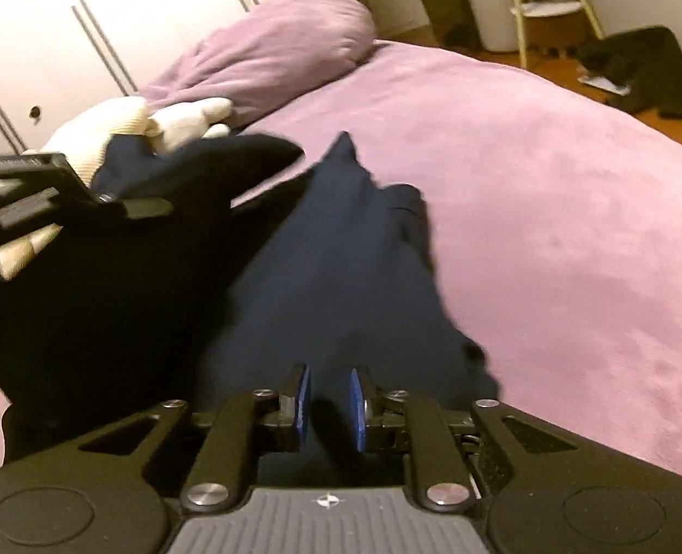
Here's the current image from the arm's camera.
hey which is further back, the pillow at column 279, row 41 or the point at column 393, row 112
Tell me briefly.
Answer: The pillow at column 279, row 41, I'd say.
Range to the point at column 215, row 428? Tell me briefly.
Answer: I'd estimate 7.7 centimetres.
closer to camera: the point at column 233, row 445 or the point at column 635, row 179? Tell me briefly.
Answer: Pretty sure it's the point at column 233, row 445.
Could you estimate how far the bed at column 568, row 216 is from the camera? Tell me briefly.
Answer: I'd say 25.6 centimetres.
